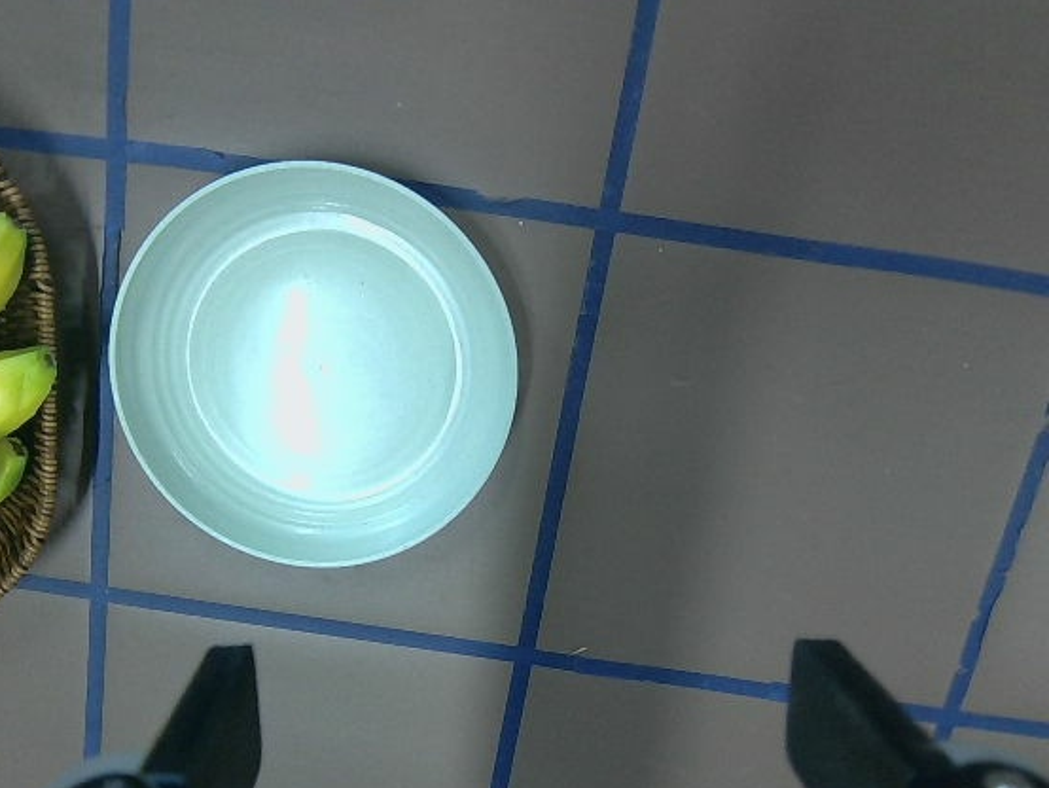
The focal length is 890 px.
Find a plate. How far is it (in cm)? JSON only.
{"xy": [315, 362], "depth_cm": 44.4}
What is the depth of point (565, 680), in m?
0.495
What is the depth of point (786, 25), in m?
0.399
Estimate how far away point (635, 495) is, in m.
0.464
